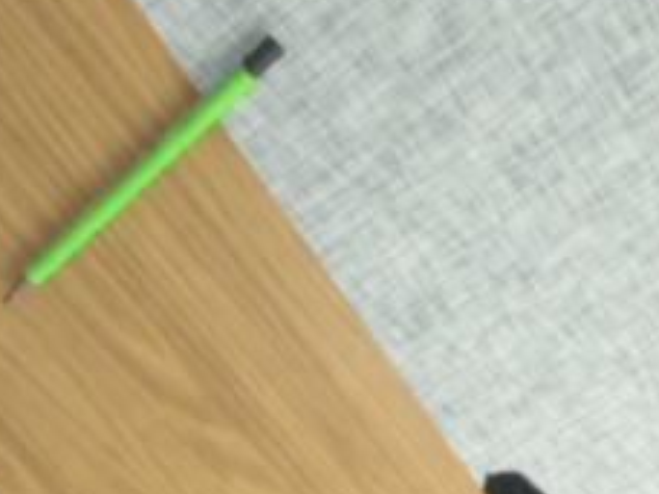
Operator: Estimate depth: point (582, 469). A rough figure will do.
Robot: The camera is 0.36 metres from point (582, 469).
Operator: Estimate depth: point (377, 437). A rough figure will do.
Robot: The camera is 0.33 metres from point (377, 437).
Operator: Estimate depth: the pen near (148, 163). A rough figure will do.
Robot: The camera is 0.25 metres from the pen near (148, 163).
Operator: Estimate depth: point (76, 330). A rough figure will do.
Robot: The camera is 0.28 metres from point (76, 330).
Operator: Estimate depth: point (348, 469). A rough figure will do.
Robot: The camera is 0.34 metres from point (348, 469).
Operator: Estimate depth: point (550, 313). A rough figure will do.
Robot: The camera is 0.32 metres from point (550, 313).
